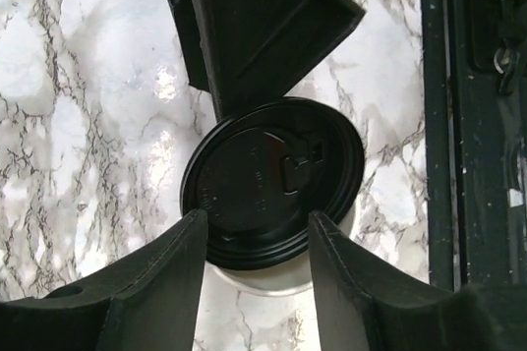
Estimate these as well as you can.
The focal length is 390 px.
To be level with the lid at column 282, row 161, the gripper must still advance 2.7 cm.
The off-center distance of the lid at column 282, row 161 from the gripper centerline is 1.0 cm right.
